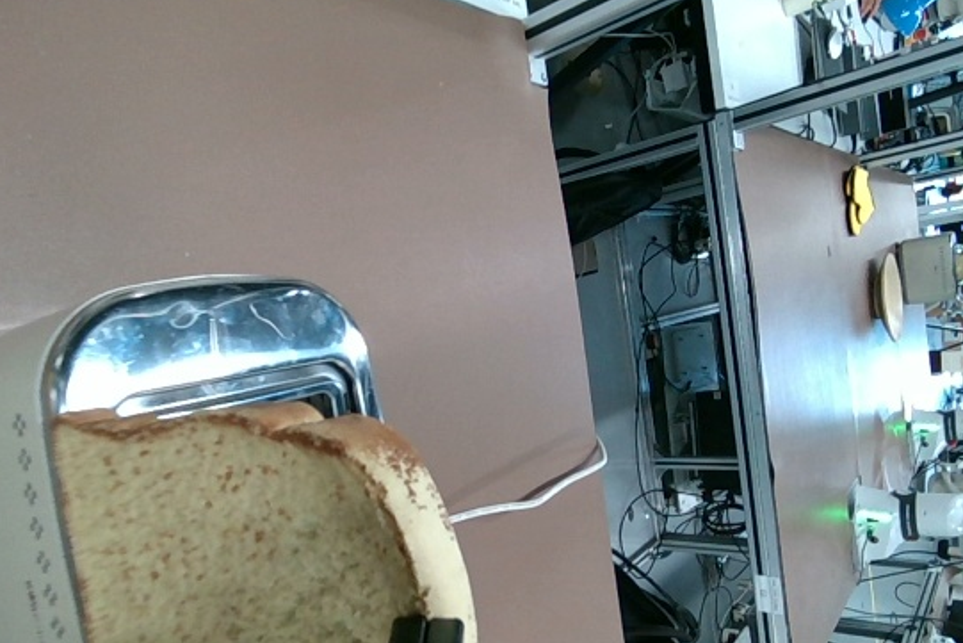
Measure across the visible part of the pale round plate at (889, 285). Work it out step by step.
Real span ≈ 26.1 cm
Edge pixels: (888, 253), (888, 333)
Span in pixels = 333 - 253 = 80 px
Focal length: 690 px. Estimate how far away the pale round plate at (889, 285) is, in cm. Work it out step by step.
Depth = focal length × real span / span in pixels = 690 × 26.1 / 80 = 225.1 cm
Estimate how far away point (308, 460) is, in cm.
17.0
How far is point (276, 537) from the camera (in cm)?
17.8
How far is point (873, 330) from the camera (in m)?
2.170
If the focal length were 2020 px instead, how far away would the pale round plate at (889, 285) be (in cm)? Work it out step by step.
Depth = focal length × real span / span in pixels = 2020 × 26.1 / 80 = 659.0 cm
